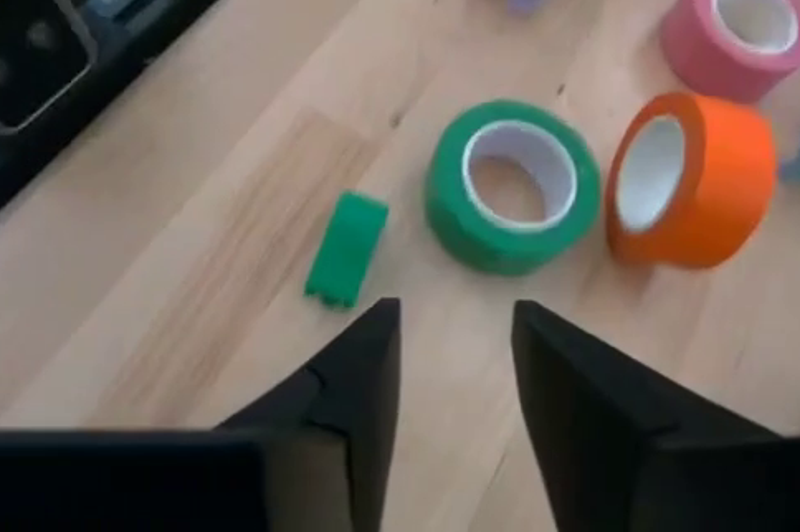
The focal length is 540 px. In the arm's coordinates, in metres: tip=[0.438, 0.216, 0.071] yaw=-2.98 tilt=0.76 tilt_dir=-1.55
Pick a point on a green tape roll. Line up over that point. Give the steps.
Green tape roll: at (511, 184)
Where the gripper would land: (412, 379)
Offset right in the image ≈ 0.039 m
Offset up in the image ≈ 0.077 m
Image right, in the arm's axes = (cos(yaw), sin(yaw)) = (cos(-2.98), sin(-2.98)) = (-0.987, -0.161)
Image up, in the arm's axes = (-sin(yaw), cos(yaw)) = (0.161, -0.987)
Move = offset right * image right + offset up * image up = 0.039 * (-0.987, -0.161) + 0.077 * (0.161, -0.987) = (-0.026, -0.082) m
New position = tip + move = (0.438, 0.216) + (-0.026, -0.082) = (0.412, 0.134) m
Length of the move = sqrt((-0.026)^2 + (-0.082)^2) = 0.086 m
Already lined up (within 0.02 m)? 0.086 >= 0.02, so no
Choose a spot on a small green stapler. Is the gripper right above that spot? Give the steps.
Small green stapler: at (346, 250)
Where the gripper would land: (412, 379)
Offset right in the image ≈ -0.025 m
Offset up in the image ≈ 0.039 m
Image right, in the arm's axes = (cos(yaw), sin(yaw)) = (cos(-2.98), sin(-2.98)) = (-0.987, -0.161)
Image up, in the arm's axes = (-sin(yaw), cos(yaw)) = (0.161, -0.987)
Move = offset right * image right + offset up * image up = -0.025 * (-0.987, -0.161) + 0.039 * (0.161, -0.987) = (0.031, -0.034) m
New position = tip + move = (0.438, 0.216) + (0.031, -0.034) = (0.469, 0.182) m
Length of the move = sqrt(0.031^2 + (-0.034)^2) = 0.046 m
Lined up (within 0.02 m)? 0.046 >= 0.02, so no
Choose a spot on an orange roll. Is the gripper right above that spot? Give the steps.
Orange roll: at (688, 177)
Where the gripper would land: (412, 379)
Offset right in the image ≈ 0.079 m
Offset up in the image ≈ 0.056 m
Image right, in the arm's axes = (cos(yaw), sin(yaw)) = (cos(-2.98), sin(-2.98)) = (-0.987, -0.161)
Image up, in the arm's axes = (-sin(yaw), cos(yaw)) = (0.161, -0.987)
Move = offset right * image right + offset up * image up = 0.079 * (-0.987, -0.161) + 0.056 * (0.161, -0.987) = (-0.069, -0.068) m
New position = tip + move = (0.438, 0.216) + (-0.069, -0.068) = (0.369, 0.148) m
Length of the move = sqrt((-0.069)^2 + (-0.068)^2) = 0.097 m
Lined up (within 0.02 m)? 0.097 >= 0.02, so no
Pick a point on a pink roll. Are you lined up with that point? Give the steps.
Pink roll: at (738, 28)
Where the gripper would land: (412, 379)
Offset right in the image ≈ 0.151 m
Offset up in the image ≈ 0.162 m
Image right, in the arm's axes = (cos(yaw), sin(yaw)) = (cos(-2.98), sin(-2.98)) = (-0.987, -0.161)
Image up, in the arm's axes = (-sin(yaw), cos(yaw)) = (0.161, -0.987)
Move = offset right * image right + offset up * image up = 0.151 * (-0.987, -0.161) + 0.162 * (0.161, -0.987) = (-0.123, -0.184) m
New position = tip + move = (0.438, 0.216) + (-0.123, -0.184) = (0.315, 0.032) m
Length of the move = sqrt((-0.123)^2 + (-0.184)^2) = 0.221 m
Lined up (within 0.02 m)? 0.221 >= 0.02, so no
